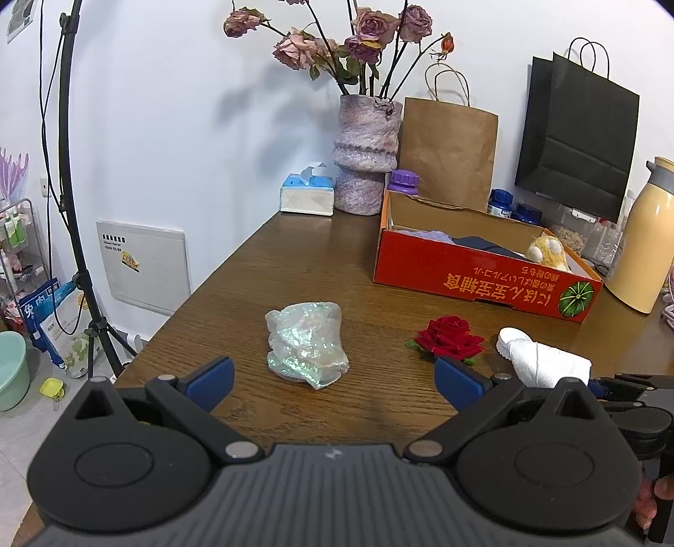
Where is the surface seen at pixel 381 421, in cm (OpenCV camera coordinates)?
(3.3, 10.1, 20.9)

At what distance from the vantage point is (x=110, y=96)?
66.0 cm

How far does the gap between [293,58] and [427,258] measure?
0.373m

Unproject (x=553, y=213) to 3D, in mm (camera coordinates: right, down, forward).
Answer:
(491, -151, 571)

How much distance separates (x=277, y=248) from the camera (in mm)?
447

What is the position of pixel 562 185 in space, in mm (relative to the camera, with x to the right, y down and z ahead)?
(468, -197, 503)

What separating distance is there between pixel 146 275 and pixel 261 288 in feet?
2.652

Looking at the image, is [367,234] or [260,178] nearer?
[367,234]

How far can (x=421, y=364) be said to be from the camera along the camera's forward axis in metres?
0.266

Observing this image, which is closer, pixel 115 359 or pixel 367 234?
pixel 367 234

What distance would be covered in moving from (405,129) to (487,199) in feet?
0.751

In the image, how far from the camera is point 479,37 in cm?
48.4

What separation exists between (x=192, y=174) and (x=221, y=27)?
412mm

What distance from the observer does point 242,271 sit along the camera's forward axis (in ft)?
1.245

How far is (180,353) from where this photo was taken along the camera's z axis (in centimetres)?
24.3

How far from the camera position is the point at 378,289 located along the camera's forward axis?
374 millimetres

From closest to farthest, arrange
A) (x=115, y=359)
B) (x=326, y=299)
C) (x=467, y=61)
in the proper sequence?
(x=326, y=299) → (x=467, y=61) → (x=115, y=359)

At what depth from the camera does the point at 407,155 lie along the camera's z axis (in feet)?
1.986

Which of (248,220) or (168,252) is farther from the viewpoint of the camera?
(168,252)

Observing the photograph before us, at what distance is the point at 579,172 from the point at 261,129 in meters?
0.727

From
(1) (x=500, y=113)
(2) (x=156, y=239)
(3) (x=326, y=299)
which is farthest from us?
(2) (x=156, y=239)

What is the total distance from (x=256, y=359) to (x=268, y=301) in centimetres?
9.0

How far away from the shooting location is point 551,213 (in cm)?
58.2
